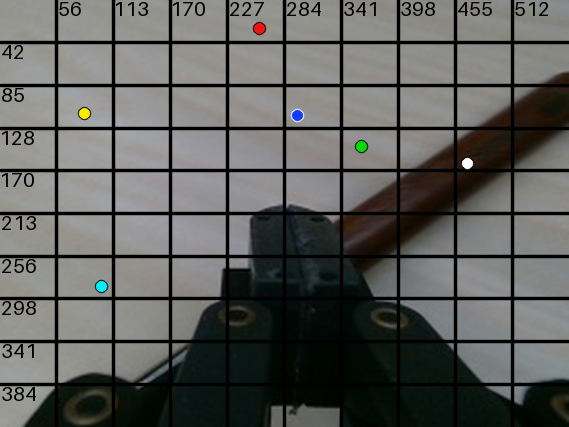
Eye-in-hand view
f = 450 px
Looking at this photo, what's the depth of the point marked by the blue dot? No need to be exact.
Approx. 0.17 m
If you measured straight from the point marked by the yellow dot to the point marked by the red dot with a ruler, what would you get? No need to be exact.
Approx. 0.08 m
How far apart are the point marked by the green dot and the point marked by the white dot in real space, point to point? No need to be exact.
Approx. 0.04 m
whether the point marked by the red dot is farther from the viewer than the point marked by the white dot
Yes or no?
Yes
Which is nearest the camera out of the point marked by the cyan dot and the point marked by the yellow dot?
The point marked by the cyan dot
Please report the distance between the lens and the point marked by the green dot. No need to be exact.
Approx. 0.17 m
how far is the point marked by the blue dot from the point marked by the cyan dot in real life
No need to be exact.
Approx. 0.09 m
